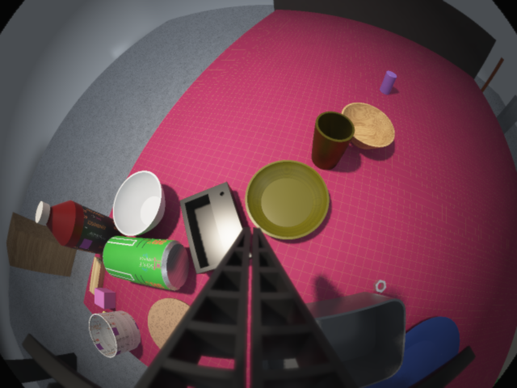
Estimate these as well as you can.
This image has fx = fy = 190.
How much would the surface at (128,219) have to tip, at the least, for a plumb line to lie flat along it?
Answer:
30 degrees
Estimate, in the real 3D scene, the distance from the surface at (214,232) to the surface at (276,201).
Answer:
9.7 cm
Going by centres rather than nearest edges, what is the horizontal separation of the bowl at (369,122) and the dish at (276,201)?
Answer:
18.2 cm
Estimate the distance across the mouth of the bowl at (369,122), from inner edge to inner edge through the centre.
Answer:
9.1 cm
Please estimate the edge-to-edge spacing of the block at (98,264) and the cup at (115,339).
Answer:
4.6 cm
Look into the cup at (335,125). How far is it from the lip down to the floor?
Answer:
7.4 cm
